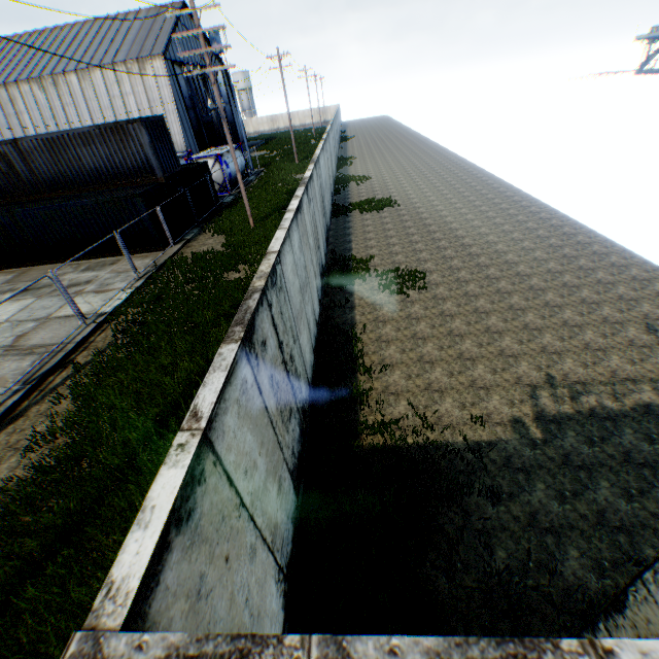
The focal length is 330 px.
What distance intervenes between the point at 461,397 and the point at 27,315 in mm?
16673

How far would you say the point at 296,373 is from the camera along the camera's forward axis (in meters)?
6.23

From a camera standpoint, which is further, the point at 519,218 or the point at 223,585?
the point at 519,218

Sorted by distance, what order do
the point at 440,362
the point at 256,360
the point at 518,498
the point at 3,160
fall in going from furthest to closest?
1. the point at 3,160
2. the point at 440,362
3. the point at 518,498
4. the point at 256,360

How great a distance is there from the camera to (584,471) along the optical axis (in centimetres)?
572

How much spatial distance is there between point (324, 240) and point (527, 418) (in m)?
10.0

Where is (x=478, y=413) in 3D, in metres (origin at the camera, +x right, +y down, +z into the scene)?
(3.15, 1.78, 6.97)

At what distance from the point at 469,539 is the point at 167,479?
15.9 ft

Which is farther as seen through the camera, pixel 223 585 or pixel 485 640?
pixel 223 585

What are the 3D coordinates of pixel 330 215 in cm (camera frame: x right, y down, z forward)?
(3, -615, 1781)

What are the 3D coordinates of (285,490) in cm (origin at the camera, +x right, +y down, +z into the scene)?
(-65, 238, 487)

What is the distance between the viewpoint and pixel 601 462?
5.80 m

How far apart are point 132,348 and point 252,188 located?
20.7m

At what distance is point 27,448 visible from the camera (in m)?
7.51

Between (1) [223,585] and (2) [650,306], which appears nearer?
(1) [223,585]

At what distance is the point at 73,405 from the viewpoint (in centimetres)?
891

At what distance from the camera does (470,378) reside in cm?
780

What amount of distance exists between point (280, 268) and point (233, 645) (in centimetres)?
490

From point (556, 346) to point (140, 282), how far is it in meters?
15.8

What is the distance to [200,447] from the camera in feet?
8.52

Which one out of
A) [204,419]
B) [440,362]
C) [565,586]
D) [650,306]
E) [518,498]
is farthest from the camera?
[650,306]

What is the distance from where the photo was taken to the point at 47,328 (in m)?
12.3

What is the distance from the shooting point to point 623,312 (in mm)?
8992
